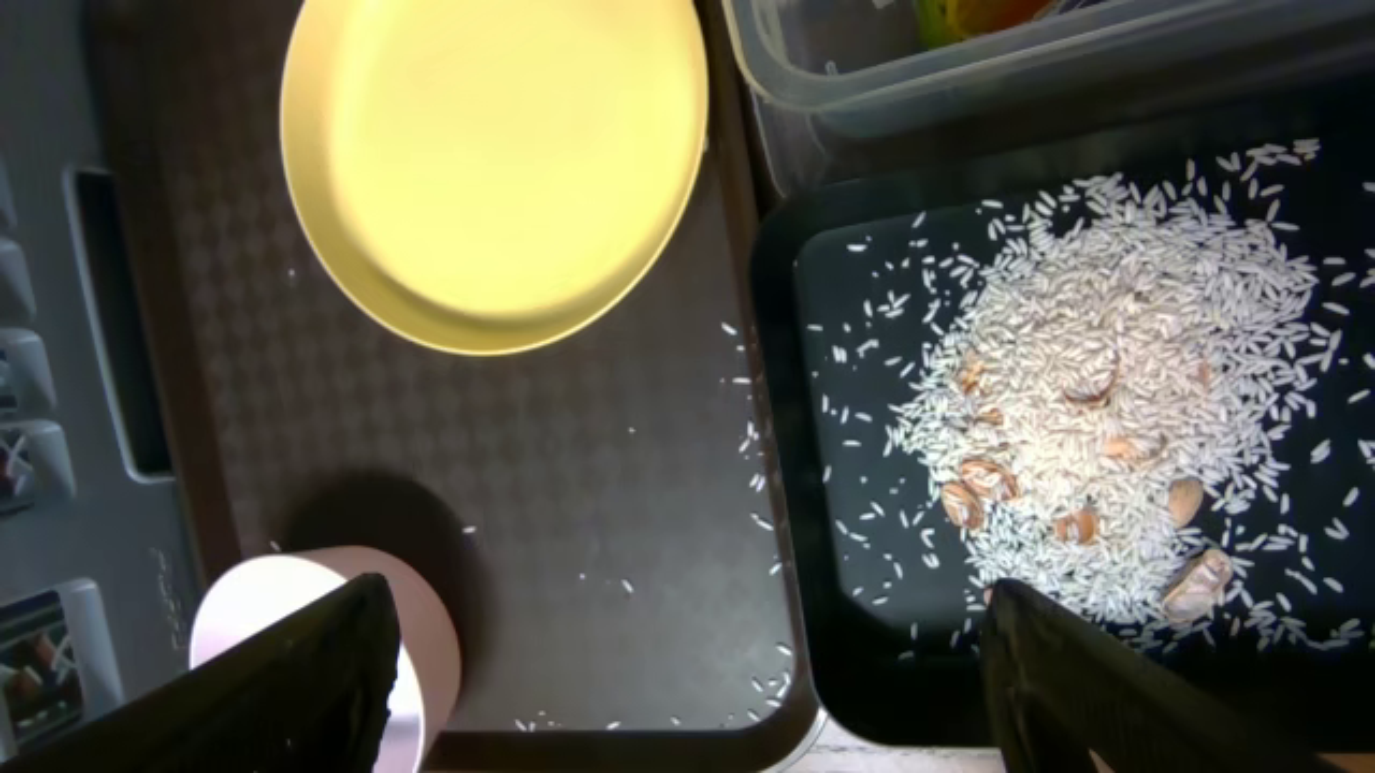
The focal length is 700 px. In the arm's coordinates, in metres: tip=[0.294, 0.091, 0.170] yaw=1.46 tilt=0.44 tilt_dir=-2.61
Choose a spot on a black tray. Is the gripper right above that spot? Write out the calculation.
Black tray: pixel (905, 698)
Going straight down, the gripper lands at: (808, 439)
Error right in the picture: about 0.038 m
Error up in the picture: about -0.093 m
Picture right, in the arm's axes = (cos(yaw), sin(yaw)) = (cos(1.46), sin(1.46)) = (0.111, 0.994)
Picture up, in the arm's axes = (-sin(yaw), cos(yaw)) = (-0.994, 0.111)
Move = error right * picture right + error up * picture up = 0.038 * (0.111, 0.994) + (-0.093) * (-0.994, 0.111) = (0.097, 0.027) m
Target = tip + move = (0.294, 0.091) + (0.097, 0.027) = (0.391, 0.118) m
Distance to move = sqrt(0.097^2 + 0.027^2) = 0.101 m
Lined up (within 0.02 m)? 0.101 >= 0.02, so no
